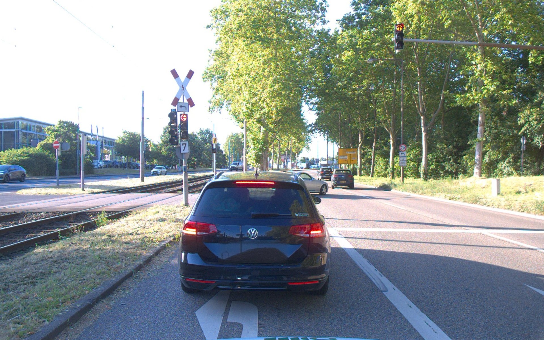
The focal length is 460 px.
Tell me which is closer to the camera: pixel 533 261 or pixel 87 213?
pixel 533 261

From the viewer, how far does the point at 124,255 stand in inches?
283

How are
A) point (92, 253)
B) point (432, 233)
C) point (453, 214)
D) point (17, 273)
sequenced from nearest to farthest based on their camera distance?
point (17, 273) < point (92, 253) < point (432, 233) < point (453, 214)

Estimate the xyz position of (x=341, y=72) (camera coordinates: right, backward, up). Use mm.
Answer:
(6809, -47701, 9422)

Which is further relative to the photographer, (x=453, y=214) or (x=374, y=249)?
(x=453, y=214)

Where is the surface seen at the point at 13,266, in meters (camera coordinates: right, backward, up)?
(-3.74, -6.50, -1.35)

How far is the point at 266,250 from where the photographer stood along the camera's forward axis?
15.4 feet

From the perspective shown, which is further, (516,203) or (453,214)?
(516,203)

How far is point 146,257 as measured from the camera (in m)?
7.31

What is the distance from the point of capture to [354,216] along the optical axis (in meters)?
14.8

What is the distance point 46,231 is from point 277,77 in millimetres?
26392

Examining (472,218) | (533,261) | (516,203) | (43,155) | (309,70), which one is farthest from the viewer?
(43,155)

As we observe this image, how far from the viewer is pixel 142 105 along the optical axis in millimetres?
42548

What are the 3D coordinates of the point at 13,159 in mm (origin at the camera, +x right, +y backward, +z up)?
(-33743, -58697, 933)

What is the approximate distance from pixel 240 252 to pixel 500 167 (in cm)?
4128

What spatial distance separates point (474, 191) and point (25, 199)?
22.4m

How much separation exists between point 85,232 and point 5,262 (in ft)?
7.76

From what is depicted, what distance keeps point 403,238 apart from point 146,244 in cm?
558

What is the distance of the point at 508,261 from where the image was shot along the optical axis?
782cm

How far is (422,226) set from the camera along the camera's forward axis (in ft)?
40.6

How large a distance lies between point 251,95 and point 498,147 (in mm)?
19978

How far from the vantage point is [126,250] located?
7.55 m

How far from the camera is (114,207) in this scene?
16.4 meters
